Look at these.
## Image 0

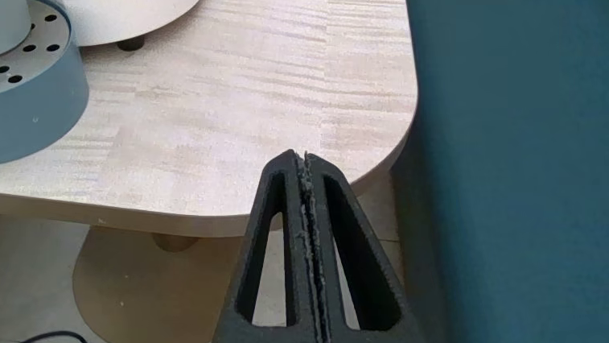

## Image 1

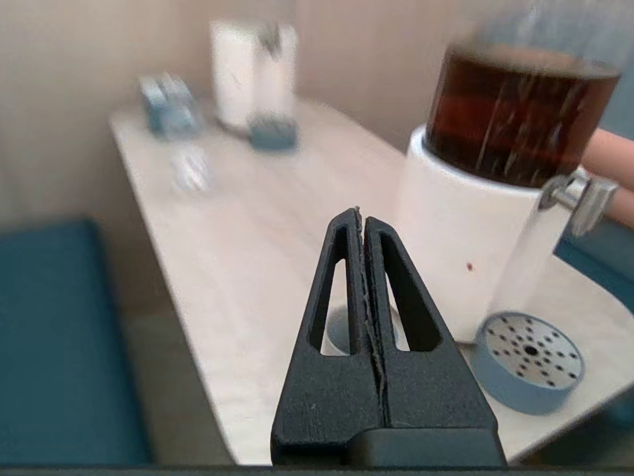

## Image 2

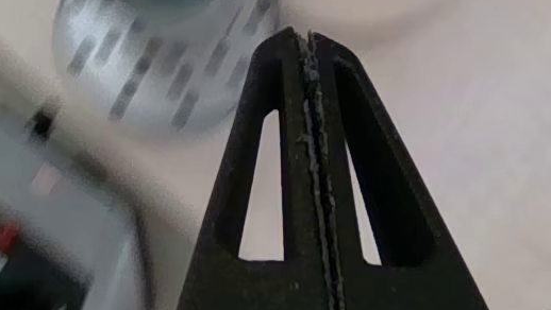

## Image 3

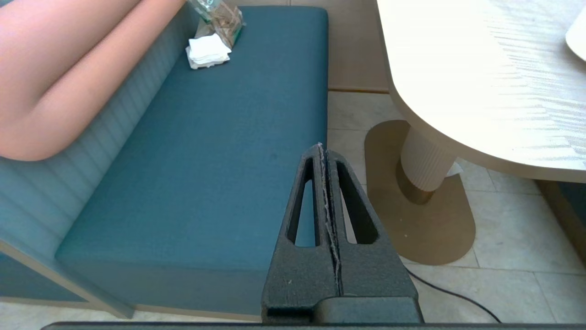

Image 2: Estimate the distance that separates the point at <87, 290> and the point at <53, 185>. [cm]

roughly 15.7 cm

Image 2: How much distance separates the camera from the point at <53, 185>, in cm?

roughly 96.9 cm

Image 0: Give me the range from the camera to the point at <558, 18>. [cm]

roughly 109.4 cm

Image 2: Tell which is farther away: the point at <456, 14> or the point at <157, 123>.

the point at <456, 14>

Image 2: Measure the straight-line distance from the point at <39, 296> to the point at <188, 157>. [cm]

roughly 65.4 cm

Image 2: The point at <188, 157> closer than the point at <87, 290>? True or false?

true

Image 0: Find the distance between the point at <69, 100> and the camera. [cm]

roughly 31.6 cm

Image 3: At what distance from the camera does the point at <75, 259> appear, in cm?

roughly 57.5 cm

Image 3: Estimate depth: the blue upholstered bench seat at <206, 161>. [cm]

roughly 71.0 cm

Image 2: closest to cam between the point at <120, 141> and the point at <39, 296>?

the point at <120, 141>

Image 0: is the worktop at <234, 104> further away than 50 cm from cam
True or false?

false

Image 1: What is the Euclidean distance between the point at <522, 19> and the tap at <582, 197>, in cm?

roughly 18.7 cm

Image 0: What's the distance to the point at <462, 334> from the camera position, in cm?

roughly 64.6 cm

